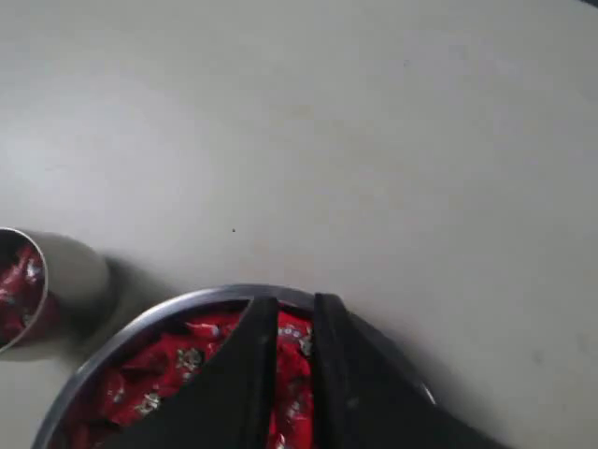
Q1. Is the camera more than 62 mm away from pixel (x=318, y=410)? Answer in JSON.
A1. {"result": true}

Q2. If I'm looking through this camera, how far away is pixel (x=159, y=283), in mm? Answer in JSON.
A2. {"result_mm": 303}

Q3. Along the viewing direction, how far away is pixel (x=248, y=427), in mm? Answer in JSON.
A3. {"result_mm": 63}

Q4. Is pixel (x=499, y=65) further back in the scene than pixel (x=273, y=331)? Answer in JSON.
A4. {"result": true}

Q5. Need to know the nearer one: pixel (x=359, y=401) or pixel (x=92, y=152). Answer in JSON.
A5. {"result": "pixel (x=359, y=401)"}

